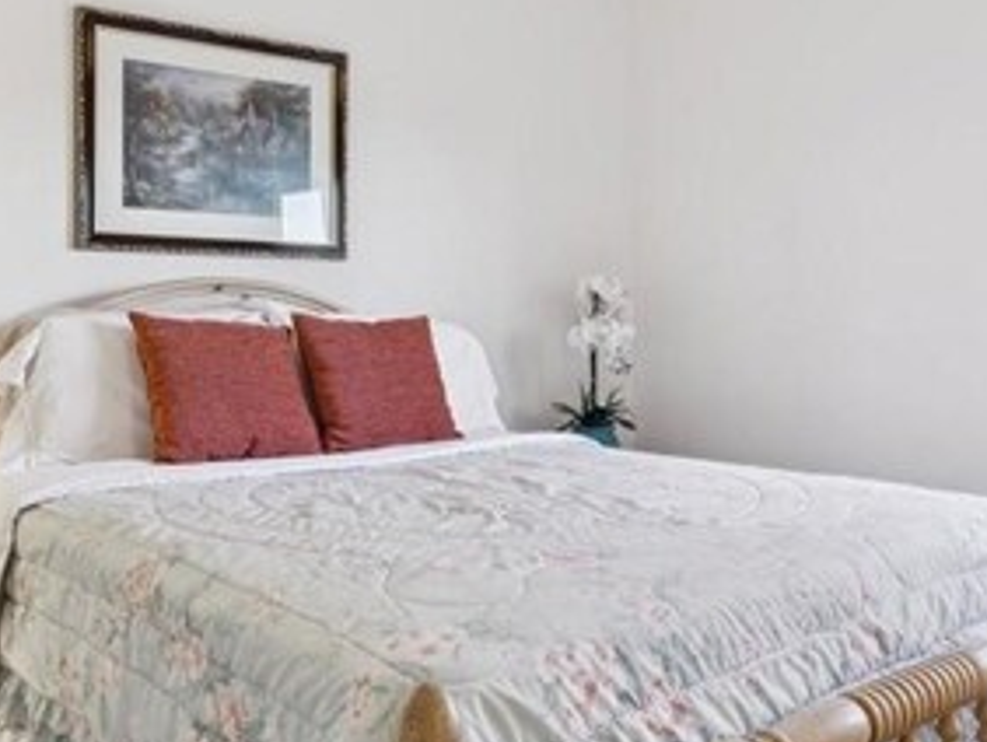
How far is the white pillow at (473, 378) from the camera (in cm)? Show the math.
Opposite edges: (455, 323), (484, 437)
Physical span ~ 35.6 cm
Span in pixels = sqrt((484 - 455)**2 + (437 - 323)**2) = 118 px
Focal length ~ 1070 px
Depth = focal length * physical span / span in pixels = 1070 * 35.6 / 118 = 322.8 cm
